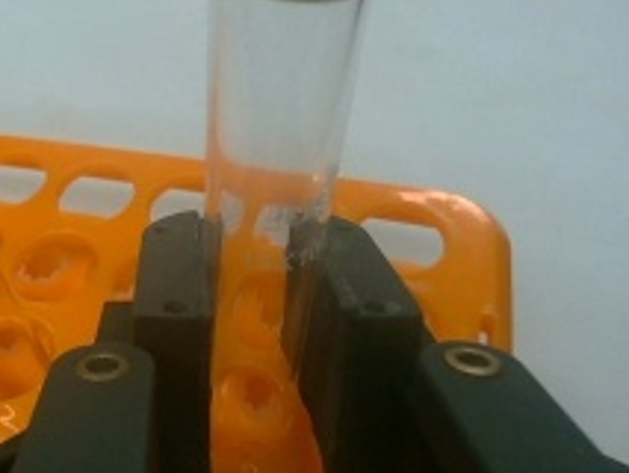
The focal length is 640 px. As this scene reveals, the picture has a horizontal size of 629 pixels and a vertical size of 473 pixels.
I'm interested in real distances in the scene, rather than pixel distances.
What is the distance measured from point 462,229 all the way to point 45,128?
16.5cm

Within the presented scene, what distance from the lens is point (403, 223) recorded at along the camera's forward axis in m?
0.14

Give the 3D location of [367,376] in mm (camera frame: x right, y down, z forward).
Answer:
(6, 17, 80)

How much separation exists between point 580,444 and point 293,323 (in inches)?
1.44

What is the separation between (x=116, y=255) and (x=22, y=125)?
134mm

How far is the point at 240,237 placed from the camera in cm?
7.9

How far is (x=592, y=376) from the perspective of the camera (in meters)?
0.17

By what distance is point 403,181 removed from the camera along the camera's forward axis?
21.6cm

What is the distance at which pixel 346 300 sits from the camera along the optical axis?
8.1 centimetres

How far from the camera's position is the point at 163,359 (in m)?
0.08

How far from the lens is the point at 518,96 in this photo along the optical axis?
24.7 centimetres

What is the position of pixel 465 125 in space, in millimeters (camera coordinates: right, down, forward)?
(50, -38, 236)

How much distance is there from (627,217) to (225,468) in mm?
163

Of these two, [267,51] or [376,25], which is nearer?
[267,51]

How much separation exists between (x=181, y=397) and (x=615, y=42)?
0.817 ft

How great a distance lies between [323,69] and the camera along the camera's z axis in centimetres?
6.9

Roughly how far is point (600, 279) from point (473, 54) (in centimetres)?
11.1

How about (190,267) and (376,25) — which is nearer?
(190,267)

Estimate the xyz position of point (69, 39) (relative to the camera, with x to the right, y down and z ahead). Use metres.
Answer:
(-0.107, -0.086, 0.272)

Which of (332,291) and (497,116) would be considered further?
(497,116)

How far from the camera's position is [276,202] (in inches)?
3.00

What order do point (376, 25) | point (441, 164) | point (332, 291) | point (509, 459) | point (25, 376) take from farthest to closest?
point (376, 25) → point (441, 164) → point (25, 376) → point (332, 291) → point (509, 459)

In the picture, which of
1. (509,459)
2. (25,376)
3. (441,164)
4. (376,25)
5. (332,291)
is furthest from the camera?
(376,25)
